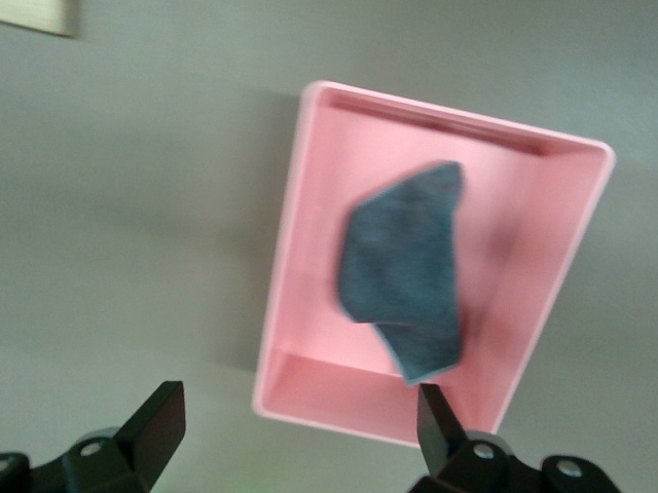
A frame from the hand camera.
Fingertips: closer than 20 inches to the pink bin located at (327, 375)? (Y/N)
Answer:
Y.
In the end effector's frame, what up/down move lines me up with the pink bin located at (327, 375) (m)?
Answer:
Down 0.128 metres.
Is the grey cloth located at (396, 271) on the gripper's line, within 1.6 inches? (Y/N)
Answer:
N.
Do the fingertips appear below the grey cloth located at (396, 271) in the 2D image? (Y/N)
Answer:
Y.
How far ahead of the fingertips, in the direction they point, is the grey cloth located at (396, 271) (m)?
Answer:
0.264 metres.
